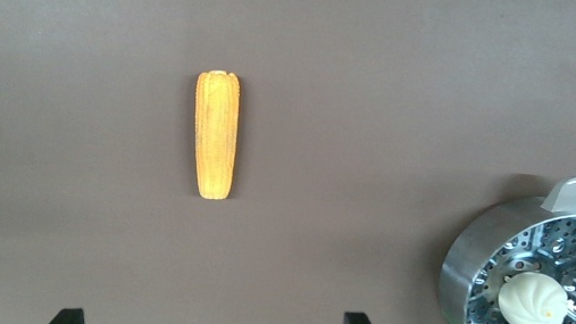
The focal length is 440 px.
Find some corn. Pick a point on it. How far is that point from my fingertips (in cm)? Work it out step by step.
Where the fingertips would meet: at (218, 322), depth ≈ 16.4 cm
Corn: at (217, 86), depth ≈ 50.3 cm
Forward = object depth − fingertip depth = 50.3 − 16.4 = 33.9 cm
Right of the fingertips ≈ -2.3 cm
Down from the fingertips ≈ -14.5 cm
Straight-line distance = √(forward² + right² + down²) = √(33.9² + (-2.3)² + (-14.5)²) = 36.9 cm
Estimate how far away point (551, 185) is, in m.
0.562
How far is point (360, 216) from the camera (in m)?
0.576
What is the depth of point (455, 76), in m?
0.538
